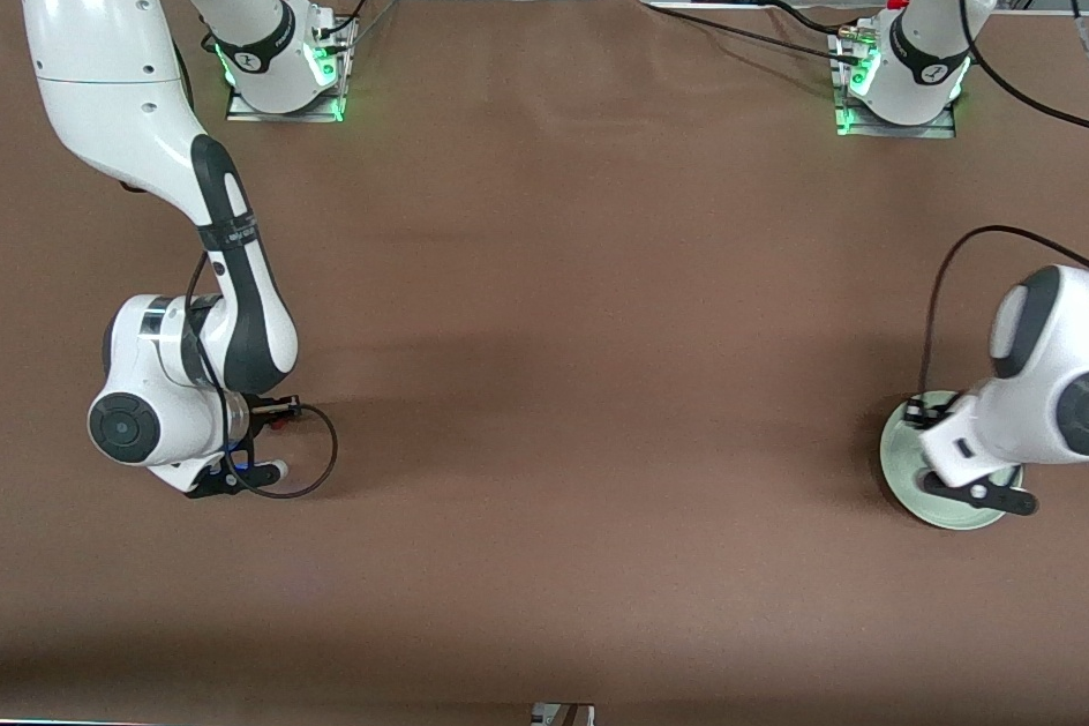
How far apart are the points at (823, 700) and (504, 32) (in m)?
1.15
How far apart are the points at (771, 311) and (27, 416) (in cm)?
110.9
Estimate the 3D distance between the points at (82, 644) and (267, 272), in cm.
61.5
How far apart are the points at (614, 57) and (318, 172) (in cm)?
53.0
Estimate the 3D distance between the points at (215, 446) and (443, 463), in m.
0.32
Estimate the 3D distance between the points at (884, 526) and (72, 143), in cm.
102.6
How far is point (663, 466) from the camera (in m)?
1.07
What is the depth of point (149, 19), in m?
0.64
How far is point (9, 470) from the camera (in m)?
1.07
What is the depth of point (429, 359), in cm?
112.2
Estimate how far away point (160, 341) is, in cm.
74.3
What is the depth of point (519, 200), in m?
1.21
